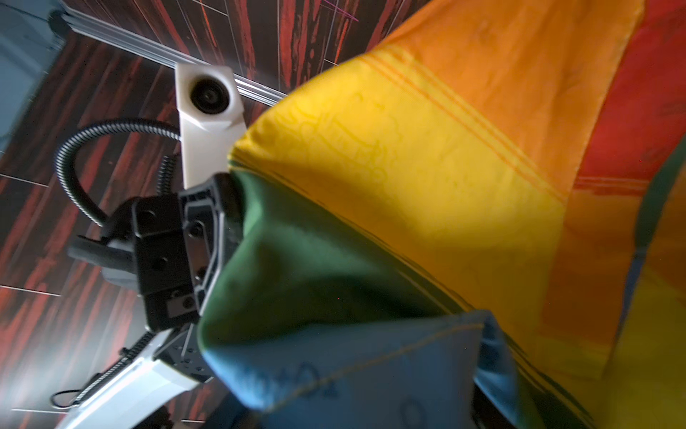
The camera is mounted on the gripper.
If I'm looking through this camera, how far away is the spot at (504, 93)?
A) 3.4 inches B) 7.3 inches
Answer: A
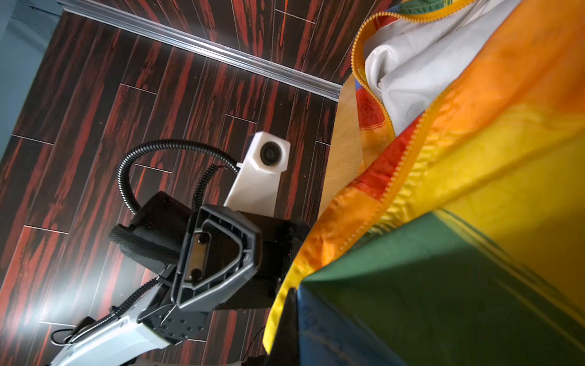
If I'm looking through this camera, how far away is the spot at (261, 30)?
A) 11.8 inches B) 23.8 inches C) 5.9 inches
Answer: B
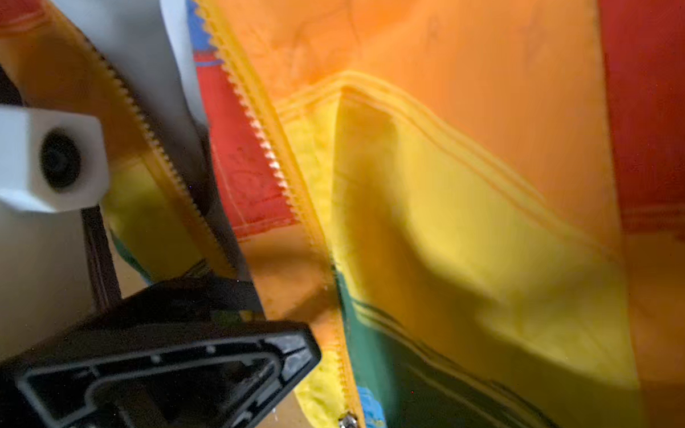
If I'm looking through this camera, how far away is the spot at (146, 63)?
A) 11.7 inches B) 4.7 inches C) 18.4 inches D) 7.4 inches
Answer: D
